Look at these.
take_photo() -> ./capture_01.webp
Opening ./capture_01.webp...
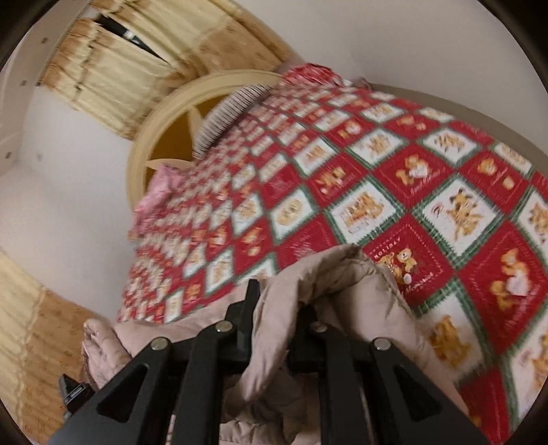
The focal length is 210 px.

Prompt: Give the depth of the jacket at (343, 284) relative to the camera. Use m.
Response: 0.100 m

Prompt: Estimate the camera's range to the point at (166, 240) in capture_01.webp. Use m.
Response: 0.832 m

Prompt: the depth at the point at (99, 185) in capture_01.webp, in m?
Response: 1.540 m

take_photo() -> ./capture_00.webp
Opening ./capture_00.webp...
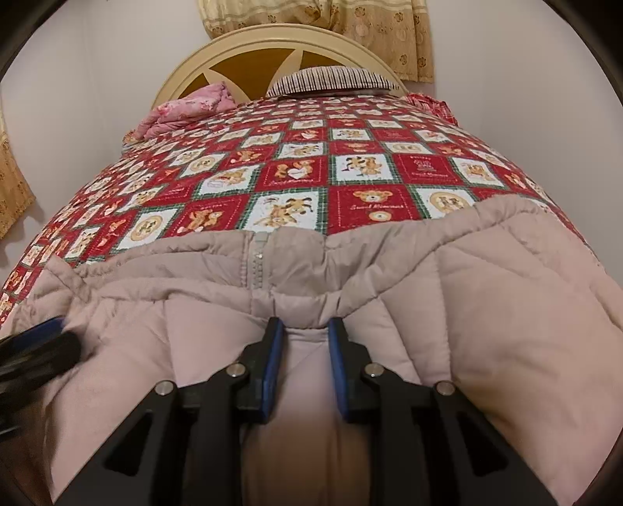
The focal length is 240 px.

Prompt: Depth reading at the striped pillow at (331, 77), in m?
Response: 0.893 m

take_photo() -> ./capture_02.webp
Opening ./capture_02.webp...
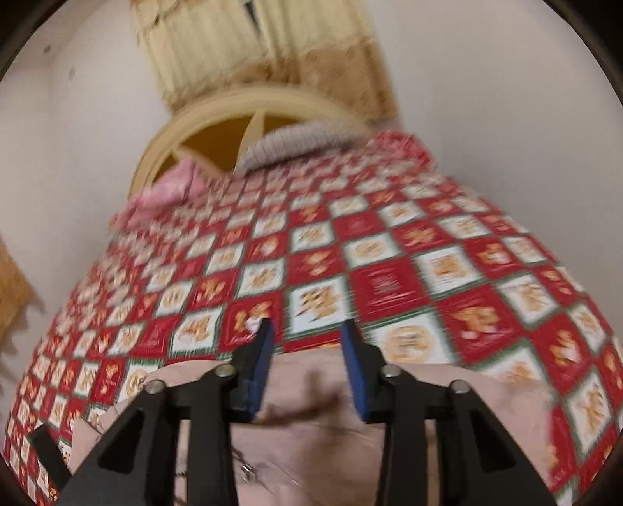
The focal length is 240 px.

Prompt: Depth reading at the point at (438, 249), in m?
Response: 0.334 m

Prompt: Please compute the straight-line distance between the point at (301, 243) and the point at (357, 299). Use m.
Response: 0.191 m

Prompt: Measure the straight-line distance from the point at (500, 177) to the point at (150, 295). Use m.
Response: 1.735 m

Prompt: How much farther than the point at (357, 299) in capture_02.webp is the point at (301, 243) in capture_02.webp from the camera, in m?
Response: 0.152 m

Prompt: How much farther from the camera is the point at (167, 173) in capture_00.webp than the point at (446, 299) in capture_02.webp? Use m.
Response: 0.145 m

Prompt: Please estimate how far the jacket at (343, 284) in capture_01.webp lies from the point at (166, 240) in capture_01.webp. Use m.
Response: 0.874 m

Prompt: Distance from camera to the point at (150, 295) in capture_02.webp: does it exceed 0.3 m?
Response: yes

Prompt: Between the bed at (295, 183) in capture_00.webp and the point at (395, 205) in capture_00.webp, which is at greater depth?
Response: the bed at (295, 183) in capture_00.webp

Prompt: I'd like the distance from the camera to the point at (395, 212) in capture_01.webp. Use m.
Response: 0.214 m

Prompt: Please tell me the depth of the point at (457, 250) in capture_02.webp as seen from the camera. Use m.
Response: 0.319 m

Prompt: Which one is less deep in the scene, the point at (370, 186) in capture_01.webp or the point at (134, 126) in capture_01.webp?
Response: the point at (370, 186) in capture_01.webp

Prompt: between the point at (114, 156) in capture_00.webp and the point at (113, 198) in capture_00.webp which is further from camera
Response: the point at (114, 156) in capture_00.webp

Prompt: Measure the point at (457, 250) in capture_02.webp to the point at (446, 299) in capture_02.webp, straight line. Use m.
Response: 0.107 m

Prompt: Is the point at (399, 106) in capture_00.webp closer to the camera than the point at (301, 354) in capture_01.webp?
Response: no

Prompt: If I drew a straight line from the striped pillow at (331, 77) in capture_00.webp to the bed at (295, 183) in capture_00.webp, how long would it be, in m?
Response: 1.023 m

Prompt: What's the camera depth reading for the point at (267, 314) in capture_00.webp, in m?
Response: 0.113 m

